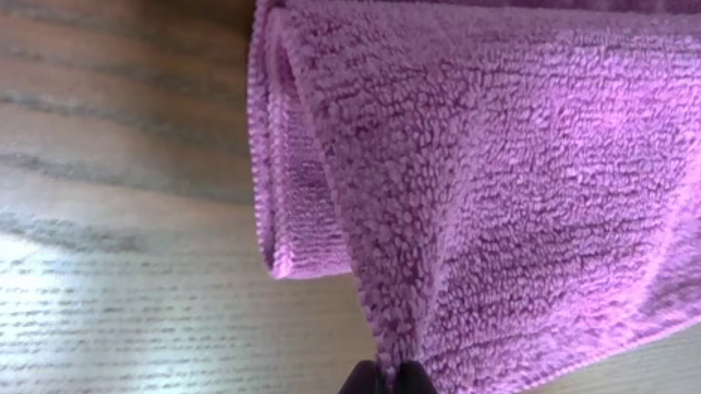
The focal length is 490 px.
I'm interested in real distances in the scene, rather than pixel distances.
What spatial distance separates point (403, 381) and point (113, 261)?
9.9cm

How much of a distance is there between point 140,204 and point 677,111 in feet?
0.59

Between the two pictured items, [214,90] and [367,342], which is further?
[367,342]

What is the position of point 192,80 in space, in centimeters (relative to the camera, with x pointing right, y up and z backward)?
(-4.2, 3.1, -13.5)

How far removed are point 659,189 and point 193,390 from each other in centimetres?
18.4

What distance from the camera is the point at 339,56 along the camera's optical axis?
111 millimetres

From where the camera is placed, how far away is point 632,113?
0.518 feet

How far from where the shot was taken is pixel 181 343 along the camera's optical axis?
0.16 meters

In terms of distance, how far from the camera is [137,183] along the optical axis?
0.454 feet

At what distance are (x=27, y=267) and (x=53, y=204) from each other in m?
0.02

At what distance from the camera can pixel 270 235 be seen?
15.0cm

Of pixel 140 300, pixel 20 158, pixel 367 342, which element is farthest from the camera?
pixel 367 342

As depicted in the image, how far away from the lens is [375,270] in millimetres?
91

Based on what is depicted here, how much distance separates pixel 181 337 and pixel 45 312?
0.04 meters

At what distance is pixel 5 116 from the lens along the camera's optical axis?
12.4cm

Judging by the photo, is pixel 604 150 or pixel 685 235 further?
pixel 685 235

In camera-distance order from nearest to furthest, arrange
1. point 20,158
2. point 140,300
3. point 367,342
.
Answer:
point 20,158 → point 140,300 → point 367,342

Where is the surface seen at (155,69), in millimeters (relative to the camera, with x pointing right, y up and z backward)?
(-51, 33, -132)

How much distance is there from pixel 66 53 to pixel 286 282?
3.49 inches

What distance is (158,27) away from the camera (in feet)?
0.42

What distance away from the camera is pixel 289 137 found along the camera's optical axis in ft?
0.44

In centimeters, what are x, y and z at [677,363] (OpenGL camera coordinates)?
(19.2, -9.8, -26.7)

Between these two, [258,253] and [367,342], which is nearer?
[258,253]
